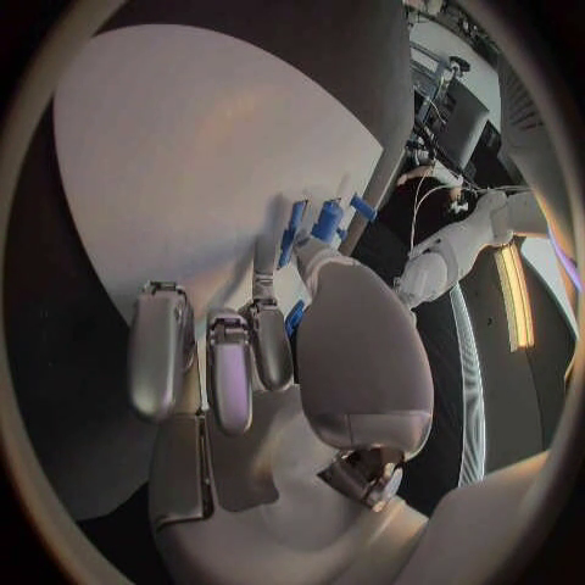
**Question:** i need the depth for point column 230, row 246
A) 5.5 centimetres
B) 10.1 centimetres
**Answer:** B

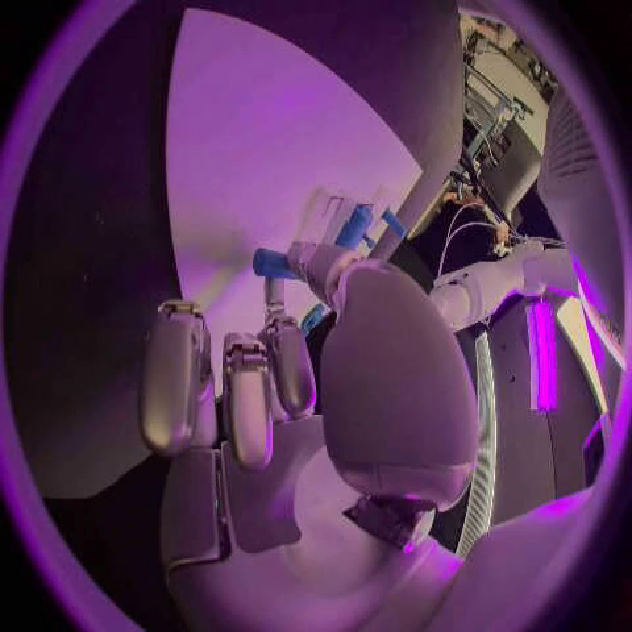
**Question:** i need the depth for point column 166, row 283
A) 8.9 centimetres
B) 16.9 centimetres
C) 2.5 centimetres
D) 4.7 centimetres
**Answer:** A

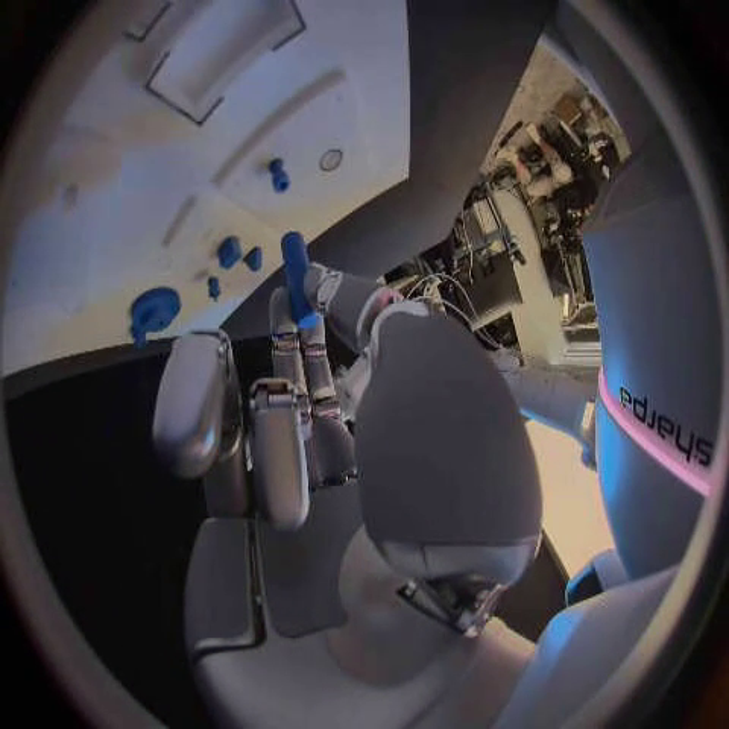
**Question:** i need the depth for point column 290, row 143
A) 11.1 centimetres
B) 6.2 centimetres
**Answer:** A

